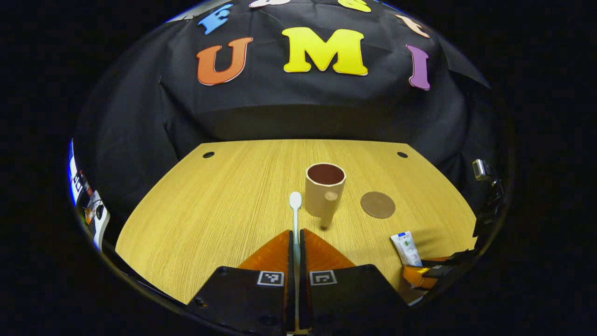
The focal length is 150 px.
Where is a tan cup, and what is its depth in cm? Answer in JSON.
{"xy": [326, 175], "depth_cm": 30.2}
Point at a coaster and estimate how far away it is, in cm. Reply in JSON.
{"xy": [378, 204], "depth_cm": 30.5}
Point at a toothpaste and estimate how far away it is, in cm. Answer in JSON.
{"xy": [403, 241], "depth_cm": 20.1}
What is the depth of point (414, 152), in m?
0.531
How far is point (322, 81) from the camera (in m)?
0.483
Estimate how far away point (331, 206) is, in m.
0.215
